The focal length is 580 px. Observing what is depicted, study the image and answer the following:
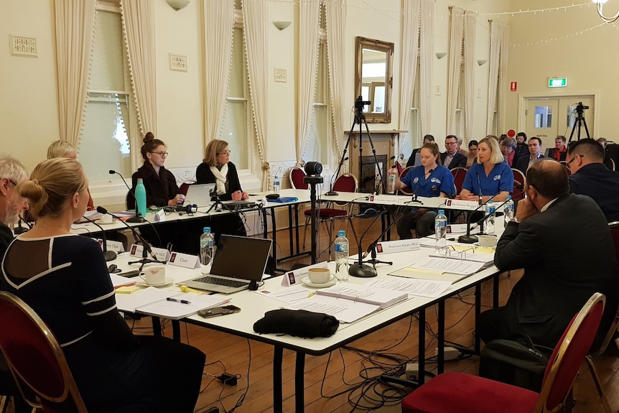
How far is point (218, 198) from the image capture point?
4.95 m

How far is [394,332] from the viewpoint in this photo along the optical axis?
12.6 ft

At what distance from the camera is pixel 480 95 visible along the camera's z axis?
41.5 ft

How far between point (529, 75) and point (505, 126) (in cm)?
124

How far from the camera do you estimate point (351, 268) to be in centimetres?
270

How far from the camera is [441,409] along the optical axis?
184 centimetres

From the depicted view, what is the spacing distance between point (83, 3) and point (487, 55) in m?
9.51

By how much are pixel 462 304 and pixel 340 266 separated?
7.01 feet

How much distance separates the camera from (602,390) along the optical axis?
8.34 feet

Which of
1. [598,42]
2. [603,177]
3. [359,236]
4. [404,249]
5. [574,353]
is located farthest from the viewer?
[598,42]

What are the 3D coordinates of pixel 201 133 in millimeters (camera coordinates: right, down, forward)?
(-1241, -833, 6668)

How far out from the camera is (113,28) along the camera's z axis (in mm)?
5781

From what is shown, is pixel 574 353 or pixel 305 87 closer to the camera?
pixel 574 353

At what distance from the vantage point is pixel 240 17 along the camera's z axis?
698 centimetres

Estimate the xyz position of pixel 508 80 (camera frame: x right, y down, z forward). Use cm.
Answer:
(461, -292, 1347)

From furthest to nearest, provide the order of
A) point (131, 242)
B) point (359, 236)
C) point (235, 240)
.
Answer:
point (359, 236), point (131, 242), point (235, 240)

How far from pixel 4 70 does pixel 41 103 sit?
40 centimetres

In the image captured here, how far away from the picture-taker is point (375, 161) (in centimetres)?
932

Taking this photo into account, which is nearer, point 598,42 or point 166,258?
point 166,258

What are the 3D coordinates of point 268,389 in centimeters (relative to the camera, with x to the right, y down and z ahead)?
(-21, 94, 299)

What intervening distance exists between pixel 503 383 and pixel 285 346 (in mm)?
805

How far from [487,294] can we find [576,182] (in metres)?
1.31

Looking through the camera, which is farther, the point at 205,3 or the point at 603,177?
the point at 205,3
